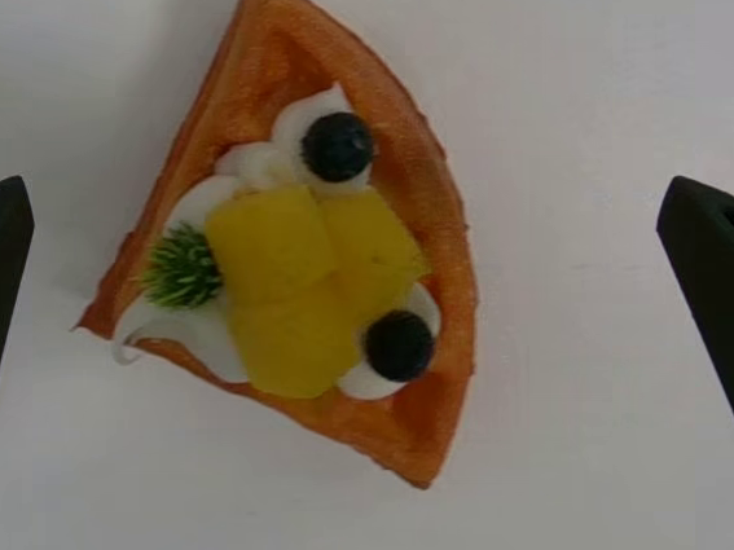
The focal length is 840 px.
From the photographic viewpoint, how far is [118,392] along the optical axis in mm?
209

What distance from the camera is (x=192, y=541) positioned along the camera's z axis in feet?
0.726

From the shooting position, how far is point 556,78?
0.197 m

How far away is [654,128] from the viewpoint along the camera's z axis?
0.661ft

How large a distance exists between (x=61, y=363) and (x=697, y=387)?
0.161m

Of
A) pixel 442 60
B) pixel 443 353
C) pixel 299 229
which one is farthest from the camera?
pixel 442 60

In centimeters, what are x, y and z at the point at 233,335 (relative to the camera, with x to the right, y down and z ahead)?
(-2.5, 1.1, 15.4)

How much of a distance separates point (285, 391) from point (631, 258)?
0.330 ft

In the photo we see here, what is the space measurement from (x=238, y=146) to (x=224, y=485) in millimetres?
102

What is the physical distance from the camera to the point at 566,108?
0.652 ft

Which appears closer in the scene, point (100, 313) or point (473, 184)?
point (100, 313)

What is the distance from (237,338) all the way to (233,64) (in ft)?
0.169

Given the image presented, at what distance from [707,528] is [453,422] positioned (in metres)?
0.097

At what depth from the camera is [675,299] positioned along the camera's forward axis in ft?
0.697

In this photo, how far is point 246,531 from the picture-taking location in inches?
8.73

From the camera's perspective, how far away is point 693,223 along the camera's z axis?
0.122 meters

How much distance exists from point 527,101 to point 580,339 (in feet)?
0.199

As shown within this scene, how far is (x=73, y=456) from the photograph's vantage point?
0.213 meters

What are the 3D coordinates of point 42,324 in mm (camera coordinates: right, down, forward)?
(-82, 12, 204)

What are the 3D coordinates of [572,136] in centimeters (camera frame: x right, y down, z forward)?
(4.8, -3.3, 20.0)

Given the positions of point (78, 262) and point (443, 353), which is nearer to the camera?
point (443, 353)

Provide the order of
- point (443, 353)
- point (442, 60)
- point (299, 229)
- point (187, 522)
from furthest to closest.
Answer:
point (187, 522) → point (442, 60) → point (443, 353) → point (299, 229)

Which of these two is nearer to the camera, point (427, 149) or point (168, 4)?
point (427, 149)
